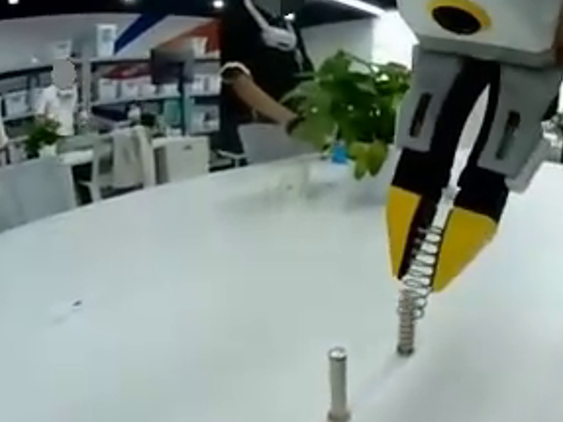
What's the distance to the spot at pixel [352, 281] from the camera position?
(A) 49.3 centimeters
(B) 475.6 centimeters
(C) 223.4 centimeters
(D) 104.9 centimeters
A
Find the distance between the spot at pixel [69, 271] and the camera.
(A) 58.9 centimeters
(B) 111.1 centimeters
A
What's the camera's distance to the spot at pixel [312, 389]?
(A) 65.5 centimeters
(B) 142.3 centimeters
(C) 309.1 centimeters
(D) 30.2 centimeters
D
